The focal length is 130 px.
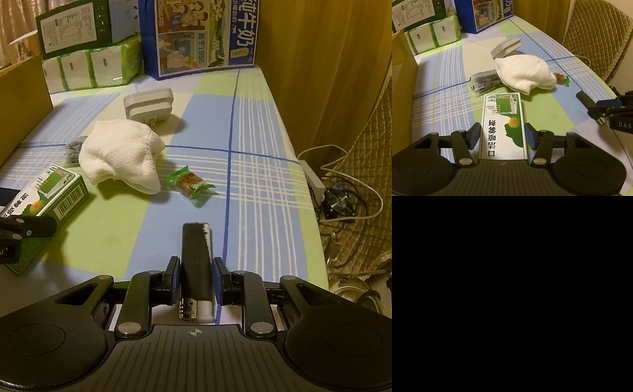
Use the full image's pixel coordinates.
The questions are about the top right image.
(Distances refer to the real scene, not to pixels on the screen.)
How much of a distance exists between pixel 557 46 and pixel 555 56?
63mm

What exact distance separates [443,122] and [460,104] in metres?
0.047

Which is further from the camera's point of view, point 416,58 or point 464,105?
point 416,58

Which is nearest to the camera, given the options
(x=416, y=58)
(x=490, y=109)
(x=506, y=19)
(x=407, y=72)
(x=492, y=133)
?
(x=492, y=133)

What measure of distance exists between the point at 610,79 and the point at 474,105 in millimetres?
821

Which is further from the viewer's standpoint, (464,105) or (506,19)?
(506,19)

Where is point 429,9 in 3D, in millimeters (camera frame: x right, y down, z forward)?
(-247, -269, 254)

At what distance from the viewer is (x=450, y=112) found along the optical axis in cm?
20.6

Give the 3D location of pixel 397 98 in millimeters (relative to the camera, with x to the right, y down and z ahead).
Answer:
(-197, 3, 153)

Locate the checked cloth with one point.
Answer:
(447, 105)

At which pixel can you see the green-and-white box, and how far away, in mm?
(503,127), 151 mm

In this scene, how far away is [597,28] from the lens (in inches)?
20.39

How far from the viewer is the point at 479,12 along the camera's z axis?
1.201 ft

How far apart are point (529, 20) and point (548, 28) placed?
0.191m

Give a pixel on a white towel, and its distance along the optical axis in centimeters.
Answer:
[523, 73], 20.1 centimeters

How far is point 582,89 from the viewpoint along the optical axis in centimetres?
24.8

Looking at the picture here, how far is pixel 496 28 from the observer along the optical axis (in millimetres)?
442

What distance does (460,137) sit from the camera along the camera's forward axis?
88 mm

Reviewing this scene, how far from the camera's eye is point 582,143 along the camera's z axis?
78 mm

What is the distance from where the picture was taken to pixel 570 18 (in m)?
0.663
